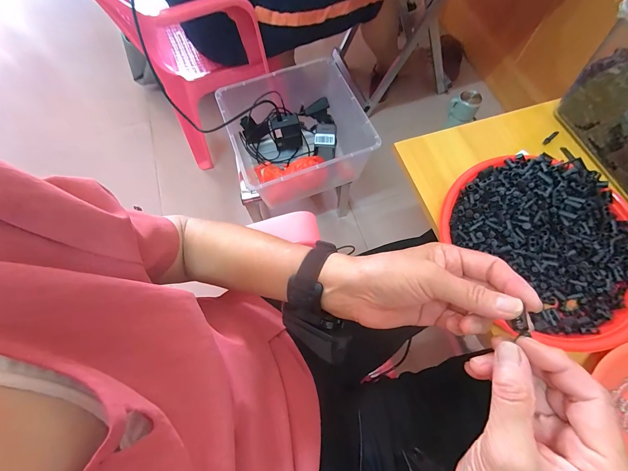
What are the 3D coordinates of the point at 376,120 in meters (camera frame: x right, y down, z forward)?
(0.243, -0.449, 1.140)

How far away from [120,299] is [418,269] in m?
0.21

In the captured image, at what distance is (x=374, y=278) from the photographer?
0.21 metres

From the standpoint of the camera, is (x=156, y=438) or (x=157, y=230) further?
(x=157, y=230)

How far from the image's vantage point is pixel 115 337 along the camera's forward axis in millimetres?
198

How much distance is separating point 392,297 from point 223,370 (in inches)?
5.95

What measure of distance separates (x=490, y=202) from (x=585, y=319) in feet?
0.54

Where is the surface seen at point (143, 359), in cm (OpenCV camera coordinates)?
(-12.1, 8.8, 20.9)

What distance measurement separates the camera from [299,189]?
26.28 inches

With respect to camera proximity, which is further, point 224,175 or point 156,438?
point 224,175

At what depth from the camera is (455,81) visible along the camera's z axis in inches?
45.99

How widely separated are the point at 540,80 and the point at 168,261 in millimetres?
1298

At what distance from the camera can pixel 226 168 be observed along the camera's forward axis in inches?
40.02

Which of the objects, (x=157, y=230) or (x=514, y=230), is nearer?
(x=157, y=230)

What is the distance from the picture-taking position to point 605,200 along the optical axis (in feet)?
1.20

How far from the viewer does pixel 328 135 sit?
2.427ft

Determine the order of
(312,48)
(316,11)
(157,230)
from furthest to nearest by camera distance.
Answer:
(312,48) → (316,11) → (157,230)

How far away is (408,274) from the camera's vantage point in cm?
20.7

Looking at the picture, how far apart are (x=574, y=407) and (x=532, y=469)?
0.138ft

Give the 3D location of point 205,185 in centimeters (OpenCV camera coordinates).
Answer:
(-39.9, -18.2, 108.5)

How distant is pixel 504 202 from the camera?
1.173 feet

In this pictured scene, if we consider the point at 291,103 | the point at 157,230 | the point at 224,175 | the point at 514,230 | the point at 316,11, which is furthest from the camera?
the point at 224,175

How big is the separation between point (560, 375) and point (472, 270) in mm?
81
